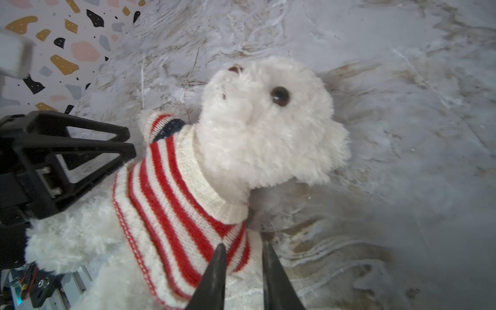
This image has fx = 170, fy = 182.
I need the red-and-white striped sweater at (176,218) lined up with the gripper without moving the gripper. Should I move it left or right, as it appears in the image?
right
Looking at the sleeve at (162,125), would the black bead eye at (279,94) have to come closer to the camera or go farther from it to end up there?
farther
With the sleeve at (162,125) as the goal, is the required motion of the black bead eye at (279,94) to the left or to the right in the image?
left
